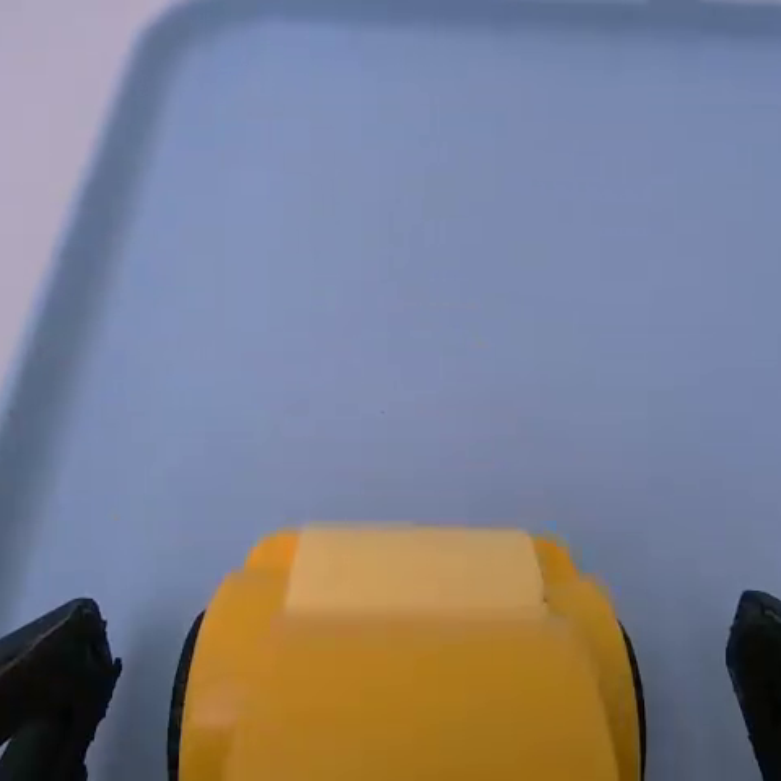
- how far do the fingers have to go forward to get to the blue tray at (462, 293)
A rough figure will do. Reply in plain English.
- The approach-axis offset between the TCP and the blue tray at (462, 293) is 0.08 m.
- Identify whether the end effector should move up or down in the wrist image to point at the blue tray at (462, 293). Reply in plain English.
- Going by the hand-eye camera, the hand must shift toward the blue tray at (462, 293) up.
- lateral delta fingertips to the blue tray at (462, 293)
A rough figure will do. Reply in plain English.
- Seen from the wrist camera, the blue tray at (462, 293) is offset from the fingertips by 0.01 m right.
